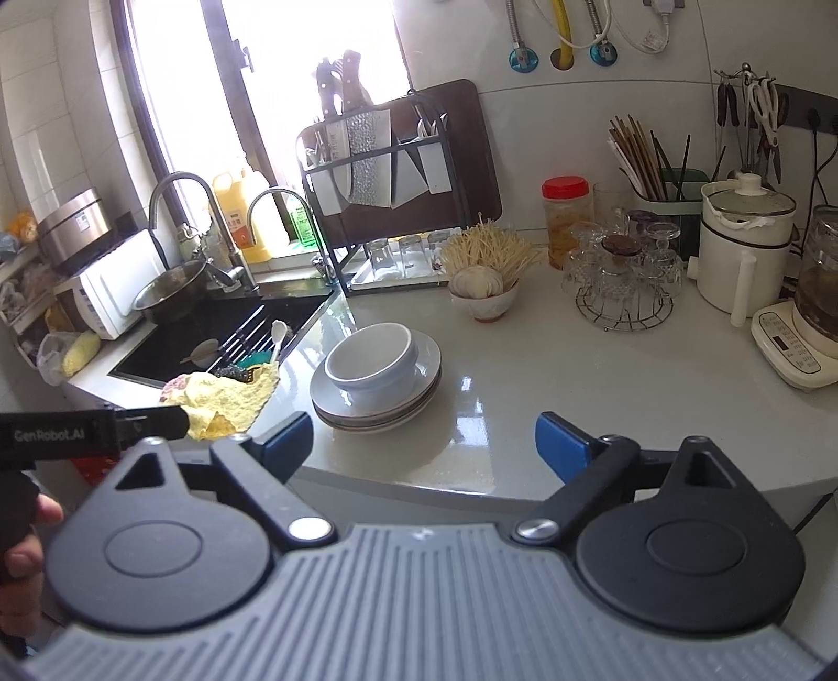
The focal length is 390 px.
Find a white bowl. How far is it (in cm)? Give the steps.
Pixel: (487, 310)
Edges: (457, 309), (513, 300)
Apparent size = sqrt((513 - 457)^2 + (309 - 300)^2) = 57 px
Physical size: about 9.2 cm
Depth = focal length * physical size / apparent size = 390 * 9.2 / 57 = 62.9 cm
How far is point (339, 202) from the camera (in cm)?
73.6
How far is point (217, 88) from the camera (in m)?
0.96
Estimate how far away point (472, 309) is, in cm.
61.0
